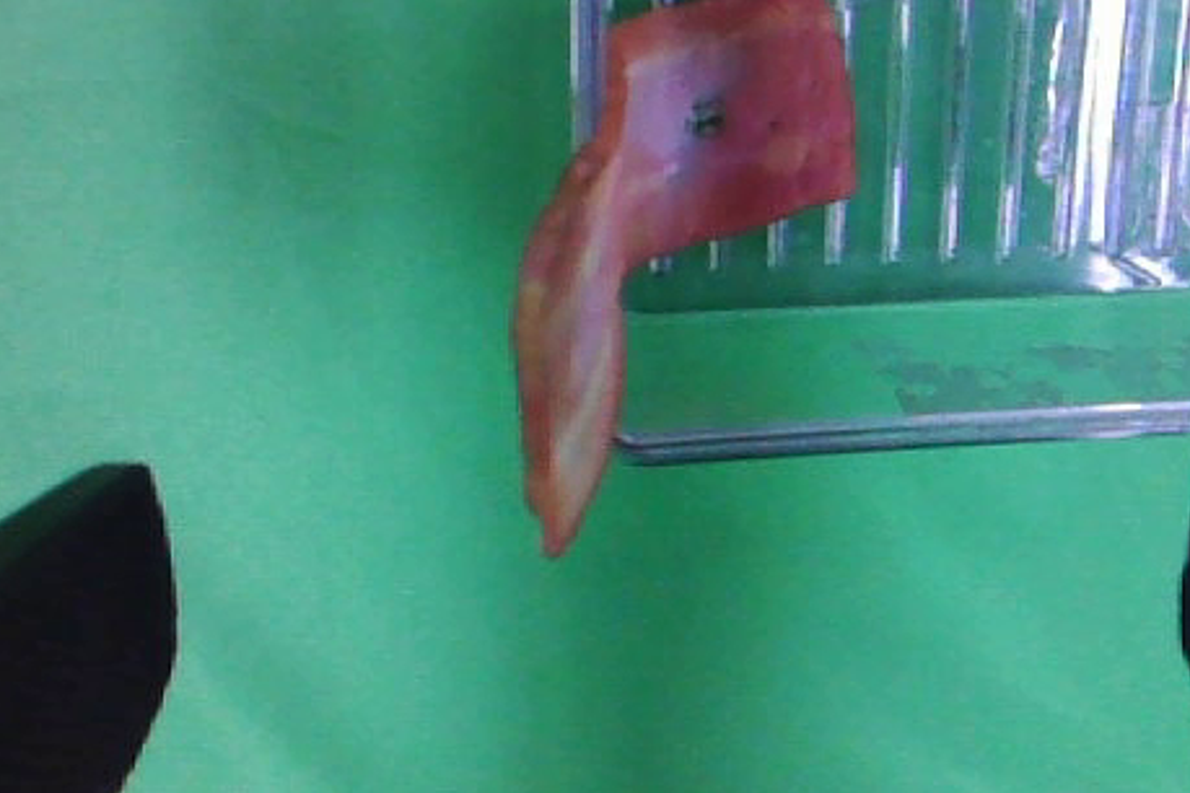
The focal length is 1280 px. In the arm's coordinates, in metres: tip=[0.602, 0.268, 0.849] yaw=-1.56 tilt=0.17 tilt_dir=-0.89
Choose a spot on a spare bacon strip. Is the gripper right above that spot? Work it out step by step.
Spare bacon strip: pixel (672, 167)
Going straight down, the gripper lands at: (627, 373)
Error right in the picture: about 0.016 m
Error up in the picture: about 0.011 m
Picture right, in the arm's axes = (cos(yaw), sin(yaw)) = (cos(-1.56), sin(-1.56)) = (0.011, -1.000)
Picture up, in the arm's axes = (-sin(yaw), cos(yaw)) = (1.000, 0.011)
Move = error right * picture right + error up * picture up = 0.016 * (0.011, -1.000) + 0.011 * (1.000, 0.011) = (0.011, -0.016) m
Goal = tip + move = (0.602, 0.268) + (0.011, -0.016) = (0.613, 0.252) m
Length of the move = sqrt(0.011^2 + (-0.016)^2) = 0.019 m
Lined up (within 0.02 m)? 0.019 < 0.02, so yes
